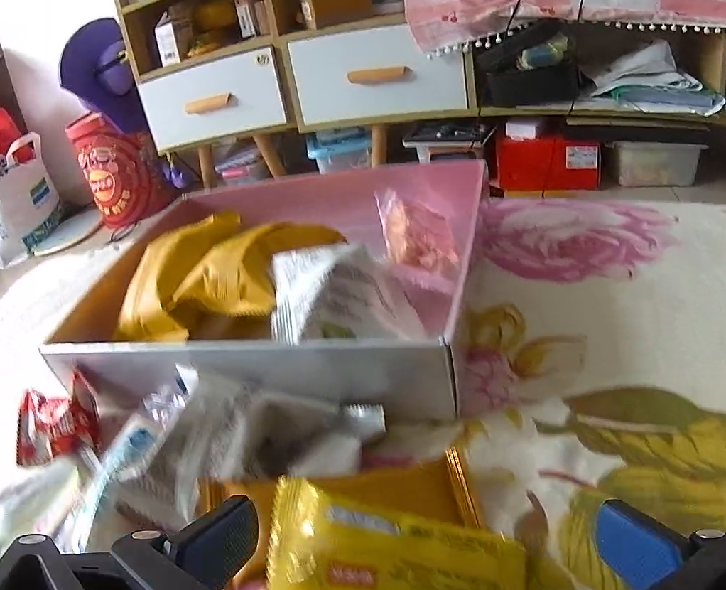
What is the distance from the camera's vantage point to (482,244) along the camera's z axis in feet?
1.162

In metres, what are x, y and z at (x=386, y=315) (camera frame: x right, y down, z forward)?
(0.012, 0.010, 0.262)

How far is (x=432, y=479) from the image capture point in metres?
0.195

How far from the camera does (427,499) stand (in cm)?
18.9

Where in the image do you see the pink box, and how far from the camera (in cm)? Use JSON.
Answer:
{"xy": [258, 365], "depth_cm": 23.3}

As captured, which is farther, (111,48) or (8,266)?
(8,266)

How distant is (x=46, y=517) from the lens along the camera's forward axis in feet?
0.716

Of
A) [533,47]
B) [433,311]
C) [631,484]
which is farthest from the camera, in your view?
[533,47]

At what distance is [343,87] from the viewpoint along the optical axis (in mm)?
1089

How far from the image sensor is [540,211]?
1.251 feet

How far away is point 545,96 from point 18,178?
5.101 ft

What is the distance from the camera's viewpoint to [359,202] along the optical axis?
0.397 metres

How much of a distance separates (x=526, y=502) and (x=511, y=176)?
101.8cm

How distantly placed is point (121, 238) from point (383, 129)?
791 mm

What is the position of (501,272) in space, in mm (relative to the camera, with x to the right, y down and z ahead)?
(86, -15, 324)

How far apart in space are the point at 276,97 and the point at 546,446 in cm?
108.7

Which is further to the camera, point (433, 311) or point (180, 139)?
point (180, 139)

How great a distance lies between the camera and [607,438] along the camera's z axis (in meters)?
0.207
